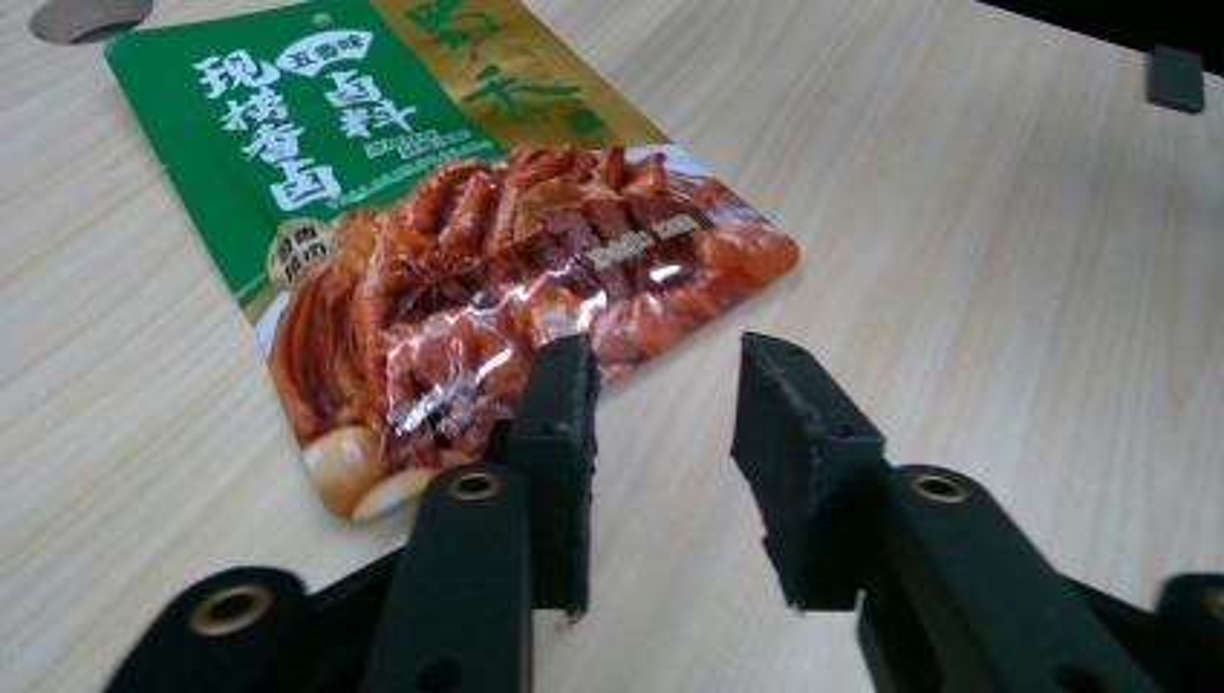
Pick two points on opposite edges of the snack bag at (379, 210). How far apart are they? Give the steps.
Real size: about 15.6 cm
Endpoints: (230, 284), (617, 95)
Size in the image = sqrt((617 - 230)^2 + (284 - 95)^2) = 431 px
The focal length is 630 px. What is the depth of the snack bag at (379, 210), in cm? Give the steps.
Depth = focal length * real size / size in the image = 630 * 15.6 / 431 = 22.8 cm
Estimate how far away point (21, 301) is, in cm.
19.5
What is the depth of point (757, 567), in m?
0.160
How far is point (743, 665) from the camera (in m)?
0.147
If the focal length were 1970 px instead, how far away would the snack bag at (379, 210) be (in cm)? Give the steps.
Depth = focal length * real size / size in the image = 1970 * 15.6 / 431 = 71.3 cm
